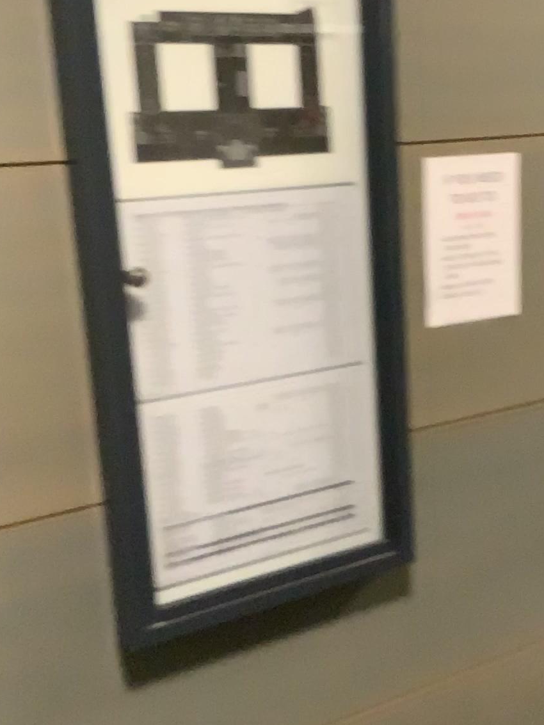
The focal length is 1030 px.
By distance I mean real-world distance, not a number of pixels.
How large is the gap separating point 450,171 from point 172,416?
2.12 ft

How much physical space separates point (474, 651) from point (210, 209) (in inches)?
40.0

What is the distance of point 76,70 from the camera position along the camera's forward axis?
141cm

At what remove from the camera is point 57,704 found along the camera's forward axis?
1.59 m

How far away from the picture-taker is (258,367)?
5.46 ft

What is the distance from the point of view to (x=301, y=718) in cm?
181

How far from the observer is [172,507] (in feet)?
5.34

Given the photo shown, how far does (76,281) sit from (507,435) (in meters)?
0.89

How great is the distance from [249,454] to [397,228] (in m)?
0.44

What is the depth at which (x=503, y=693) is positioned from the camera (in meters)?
2.04

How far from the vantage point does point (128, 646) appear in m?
1.62

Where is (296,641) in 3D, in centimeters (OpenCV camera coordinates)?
(4, 48, 178)

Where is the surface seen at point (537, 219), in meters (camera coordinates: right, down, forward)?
(0.49, -0.27, 1.88)

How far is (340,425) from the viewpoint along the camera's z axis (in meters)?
1.75

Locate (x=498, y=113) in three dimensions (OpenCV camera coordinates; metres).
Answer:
(0.40, -0.44, 1.81)

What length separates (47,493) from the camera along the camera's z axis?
60.3 inches
